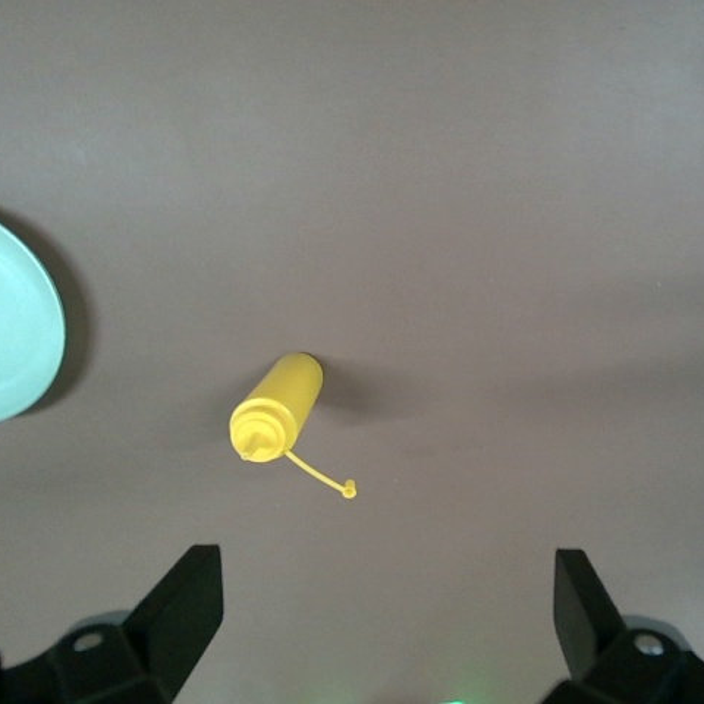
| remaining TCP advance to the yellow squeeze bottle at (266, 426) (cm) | 23.3 |
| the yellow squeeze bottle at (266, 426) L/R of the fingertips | left |
